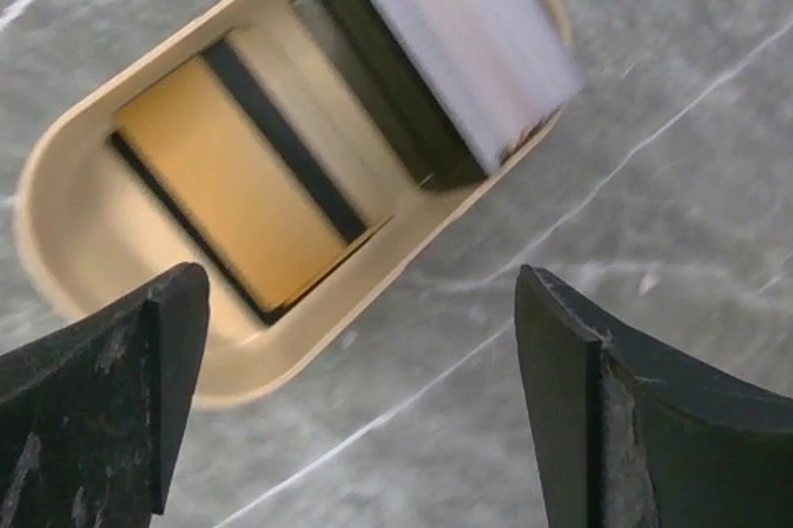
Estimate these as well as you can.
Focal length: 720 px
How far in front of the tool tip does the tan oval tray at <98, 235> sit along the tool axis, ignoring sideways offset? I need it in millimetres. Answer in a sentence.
The remaining forward travel before the fingers are even with the tan oval tray at <98, 235> is 60 mm.
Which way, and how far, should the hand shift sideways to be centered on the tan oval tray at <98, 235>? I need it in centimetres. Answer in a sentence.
With respect to the gripper tips, the lateral displacement of the tan oval tray at <98, 235> is 9.1 cm left.
